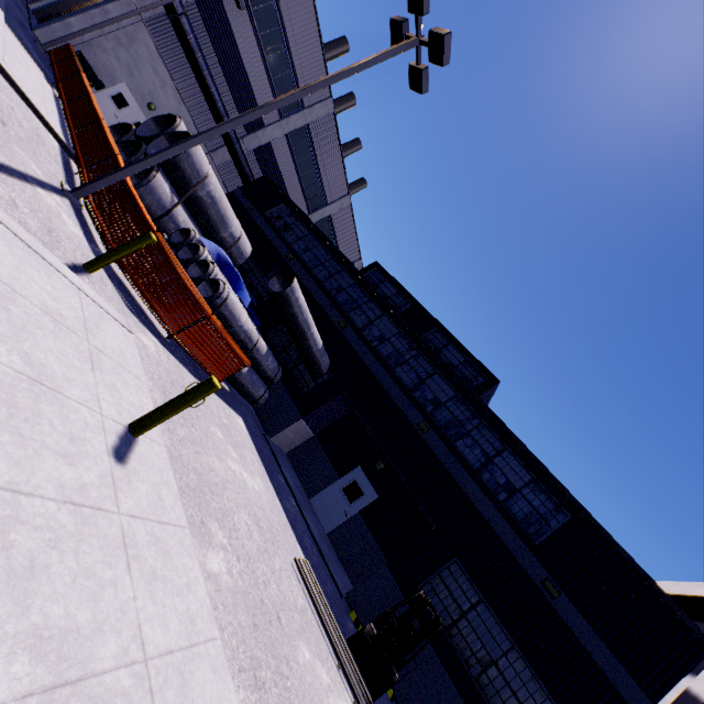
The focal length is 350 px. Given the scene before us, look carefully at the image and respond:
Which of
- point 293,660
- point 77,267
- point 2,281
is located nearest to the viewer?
point 2,281

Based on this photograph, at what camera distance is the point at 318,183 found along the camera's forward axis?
30.8m

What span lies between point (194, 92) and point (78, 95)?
11.1m

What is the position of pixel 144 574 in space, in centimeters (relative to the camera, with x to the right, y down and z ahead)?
(-193, 207, 327)

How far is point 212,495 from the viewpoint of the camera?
20.0 ft

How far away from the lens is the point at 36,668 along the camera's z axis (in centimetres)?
204

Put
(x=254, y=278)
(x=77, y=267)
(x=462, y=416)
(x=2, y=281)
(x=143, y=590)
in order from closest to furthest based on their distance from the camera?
(x=143, y=590) < (x=2, y=281) < (x=77, y=267) < (x=462, y=416) < (x=254, y=278)

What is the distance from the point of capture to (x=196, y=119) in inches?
904

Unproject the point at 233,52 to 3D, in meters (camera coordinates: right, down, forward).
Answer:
(-7.26, -18.42, 21.62)

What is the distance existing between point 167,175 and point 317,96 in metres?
17.7

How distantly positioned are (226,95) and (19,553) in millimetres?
28029

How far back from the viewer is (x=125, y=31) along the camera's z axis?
18734 mm

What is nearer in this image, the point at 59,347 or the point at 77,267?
the point at 59,347

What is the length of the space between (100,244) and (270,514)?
7531 mm

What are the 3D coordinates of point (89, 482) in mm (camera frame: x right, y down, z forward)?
(-2448, 1217, 3285)

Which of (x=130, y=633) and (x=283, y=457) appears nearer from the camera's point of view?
(x=130, y=633)

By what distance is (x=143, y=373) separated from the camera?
588cm

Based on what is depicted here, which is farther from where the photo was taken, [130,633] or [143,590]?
[143,590]

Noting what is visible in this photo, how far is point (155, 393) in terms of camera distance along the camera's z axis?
6.29 metres

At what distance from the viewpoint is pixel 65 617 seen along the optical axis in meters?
2.36

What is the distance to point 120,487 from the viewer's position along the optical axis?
3654mm

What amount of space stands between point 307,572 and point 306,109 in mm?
29015

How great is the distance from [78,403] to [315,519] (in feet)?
37.0
